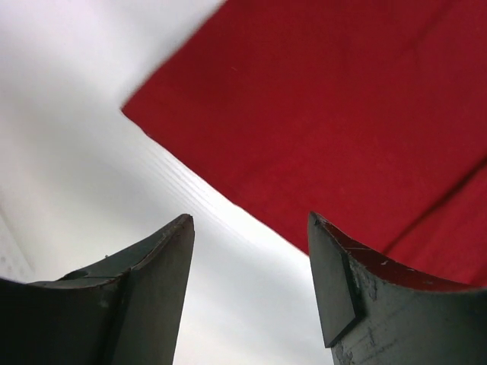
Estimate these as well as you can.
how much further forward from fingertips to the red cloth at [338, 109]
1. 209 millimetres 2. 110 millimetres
2

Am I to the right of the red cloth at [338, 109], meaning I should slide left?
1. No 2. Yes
1

